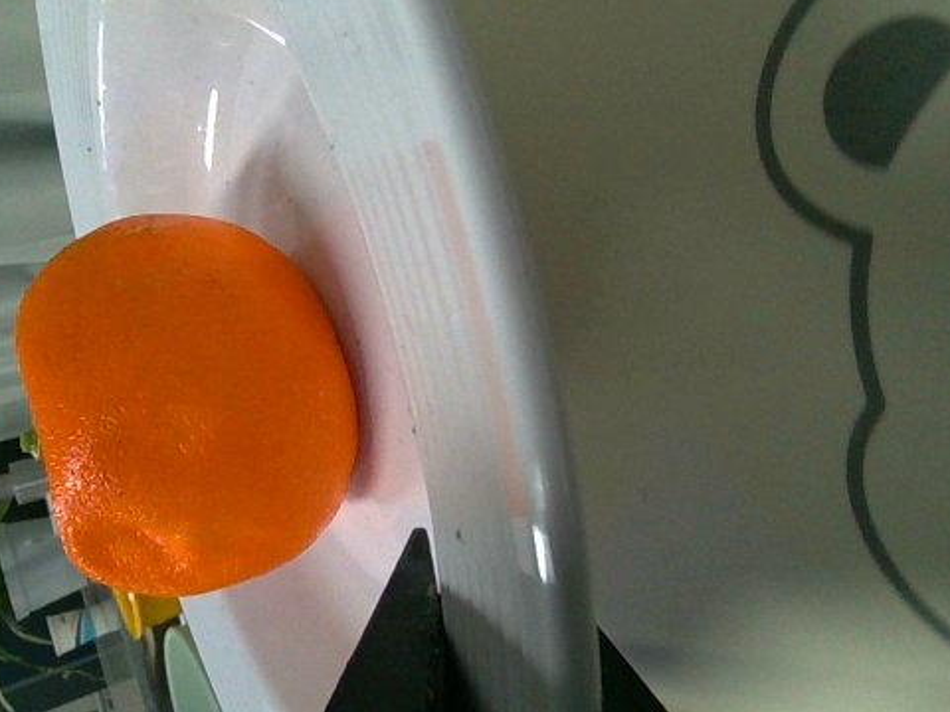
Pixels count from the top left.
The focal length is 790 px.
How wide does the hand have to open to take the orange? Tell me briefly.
Edge to edge, the orange spans 5.5 centimetres.

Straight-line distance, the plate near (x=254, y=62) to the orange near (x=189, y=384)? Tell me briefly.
distance from the plate near (x=254, y=62) to the orange near (x=189, y=384) is roughly 6.2 centimetres

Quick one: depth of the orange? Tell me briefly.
Along the camera's viewing axis, the orange is 13.3 centimetres out.

